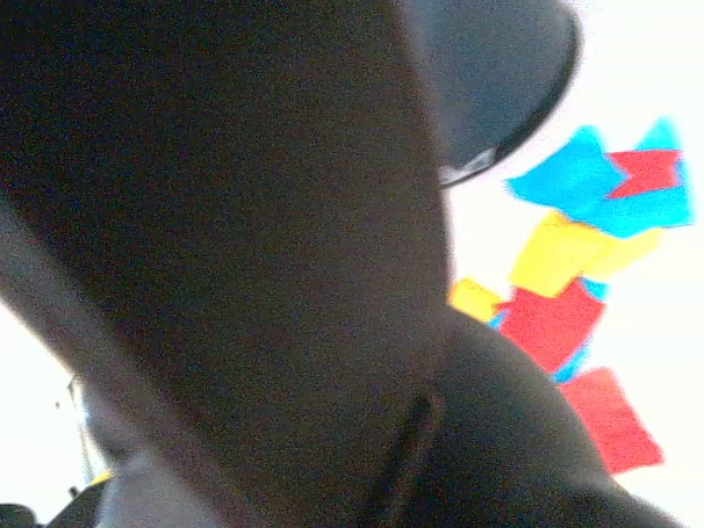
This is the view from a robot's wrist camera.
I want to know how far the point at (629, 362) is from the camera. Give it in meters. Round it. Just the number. 0.25
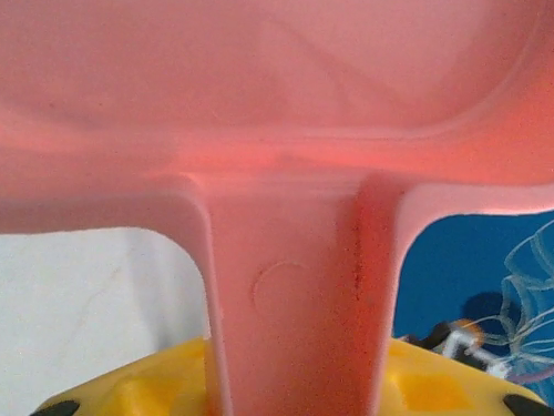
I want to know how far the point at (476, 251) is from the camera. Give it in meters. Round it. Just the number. 0.80
